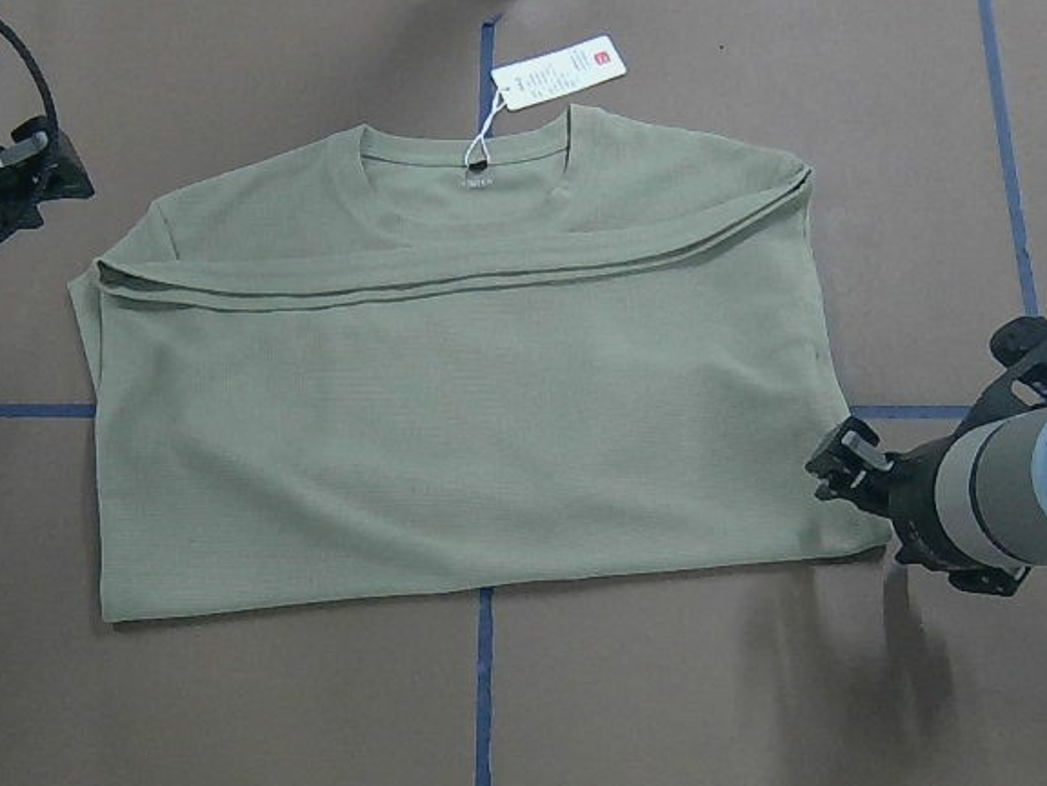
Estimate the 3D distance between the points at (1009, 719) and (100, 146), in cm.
78.0
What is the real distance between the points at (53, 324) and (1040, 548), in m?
0.69
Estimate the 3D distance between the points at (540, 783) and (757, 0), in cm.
66.1
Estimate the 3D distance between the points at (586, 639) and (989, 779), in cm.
27.1
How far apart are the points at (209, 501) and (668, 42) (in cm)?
52.3
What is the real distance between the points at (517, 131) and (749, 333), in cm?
25.1
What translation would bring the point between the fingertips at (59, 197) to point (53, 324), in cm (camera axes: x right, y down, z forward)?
-3.8, 6.5, 9.6
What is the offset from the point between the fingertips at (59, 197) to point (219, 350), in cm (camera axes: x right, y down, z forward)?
9.0, 8.9, 6.2
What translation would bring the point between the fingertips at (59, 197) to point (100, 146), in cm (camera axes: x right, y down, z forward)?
-2.1, -8.2, 14.9
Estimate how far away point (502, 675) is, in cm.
83.0
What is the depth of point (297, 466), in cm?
86.0
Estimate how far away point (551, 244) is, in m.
0.94
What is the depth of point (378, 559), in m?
0.85
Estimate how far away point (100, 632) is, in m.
0.83
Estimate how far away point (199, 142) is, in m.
0.98
